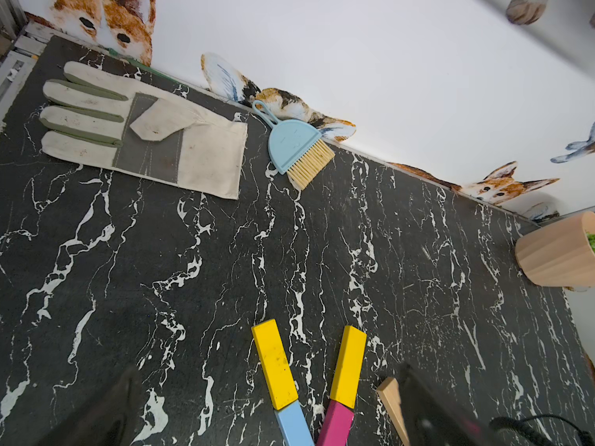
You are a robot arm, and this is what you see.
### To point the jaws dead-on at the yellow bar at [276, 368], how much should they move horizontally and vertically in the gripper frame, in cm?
Right: 0.5 centimeters, then down: 19.1 centimeters

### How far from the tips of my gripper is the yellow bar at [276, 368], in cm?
24.1 centimeters

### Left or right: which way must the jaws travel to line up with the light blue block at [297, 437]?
Right

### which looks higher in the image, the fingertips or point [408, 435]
The fingertips

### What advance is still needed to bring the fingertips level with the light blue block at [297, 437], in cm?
10.3 centimeters

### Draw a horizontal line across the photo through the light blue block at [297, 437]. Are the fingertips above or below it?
Above

